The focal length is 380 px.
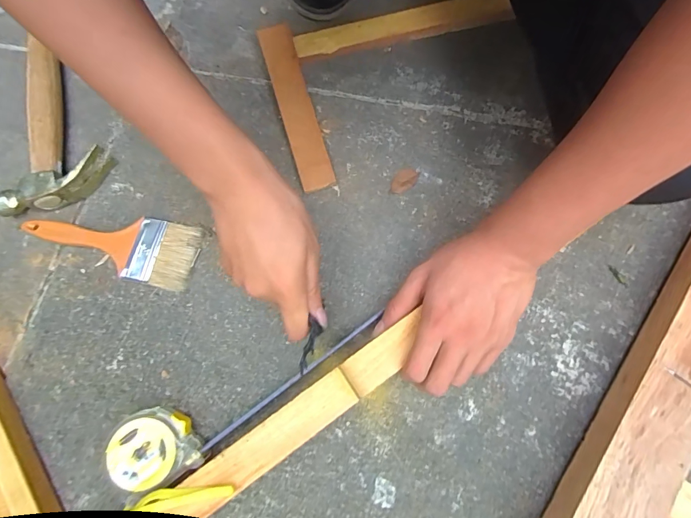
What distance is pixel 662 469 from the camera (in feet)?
0.936

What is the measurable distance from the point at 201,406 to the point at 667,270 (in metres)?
0.477

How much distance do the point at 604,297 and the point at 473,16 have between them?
373 mm

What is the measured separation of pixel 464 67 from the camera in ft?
1.541

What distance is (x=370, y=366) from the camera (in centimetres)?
31.8

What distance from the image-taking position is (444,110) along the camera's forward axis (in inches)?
17.57

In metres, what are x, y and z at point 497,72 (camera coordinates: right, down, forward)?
(0.185, -0.227, 0.462)

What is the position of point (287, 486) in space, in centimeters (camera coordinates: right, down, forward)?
(-5.2, 20.3, 33.8)

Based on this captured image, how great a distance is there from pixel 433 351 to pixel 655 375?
18.0 centimetres

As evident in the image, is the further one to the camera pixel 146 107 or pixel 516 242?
pixel 516 242

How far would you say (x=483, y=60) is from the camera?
0.472m

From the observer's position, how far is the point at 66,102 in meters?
0.470

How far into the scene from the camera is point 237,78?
1.551 ft

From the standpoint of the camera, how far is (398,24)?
0.471m

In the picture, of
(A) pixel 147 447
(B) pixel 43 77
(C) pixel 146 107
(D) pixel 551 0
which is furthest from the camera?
(B) pixel 43 77

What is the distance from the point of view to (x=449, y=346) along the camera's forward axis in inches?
11.71

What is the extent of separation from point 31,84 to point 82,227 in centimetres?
20.0

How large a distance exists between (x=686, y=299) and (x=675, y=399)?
8.5 cm

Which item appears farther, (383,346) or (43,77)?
(43,77)

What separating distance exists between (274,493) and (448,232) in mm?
299

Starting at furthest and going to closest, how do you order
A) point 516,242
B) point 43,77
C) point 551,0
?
point 43,77 > point 551,0 > point 516,242

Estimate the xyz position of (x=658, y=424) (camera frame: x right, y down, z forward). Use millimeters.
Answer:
(243, 129, 294)

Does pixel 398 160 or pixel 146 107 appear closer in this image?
pixel 146 107
